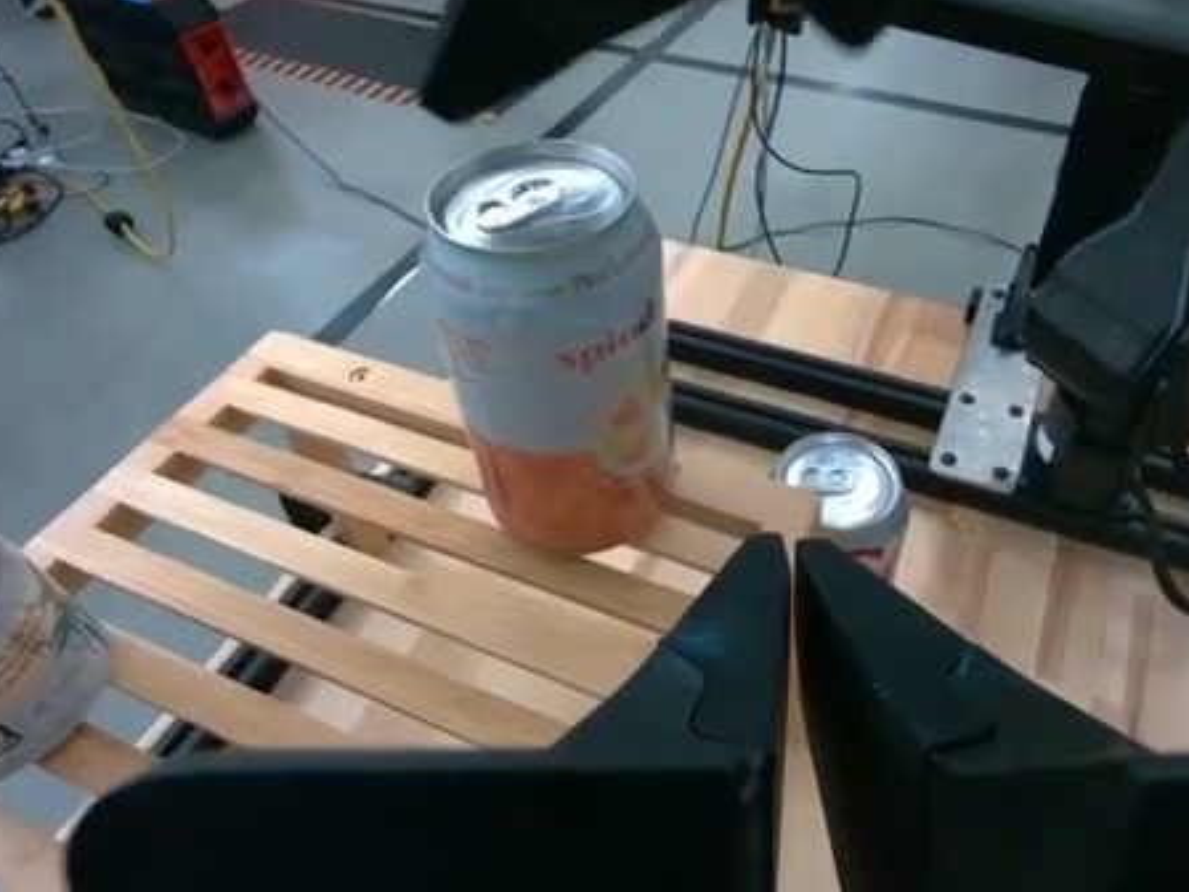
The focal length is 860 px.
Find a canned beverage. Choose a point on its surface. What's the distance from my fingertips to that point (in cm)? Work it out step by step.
Where the fingertips would meet: pixel (790, 572), depth ≈ 11.0 cm
Canned beverage: pixel (548, 242), depth ≈ 21.1 cm
Ahead = object depth − fingertip depth = 21.1 − 11.0 = 10.1 cm
Right of the fingertips ≈ -5.0 cm
Down from the fingertips ≈ -6.3 cm
Distance = √(ahead² + right² + down²) = √(10.1² + (-5.0)² + (-6.3)²) = 12.9 cm
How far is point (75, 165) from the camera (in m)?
2.451
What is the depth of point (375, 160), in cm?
246.8
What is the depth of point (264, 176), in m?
2.419
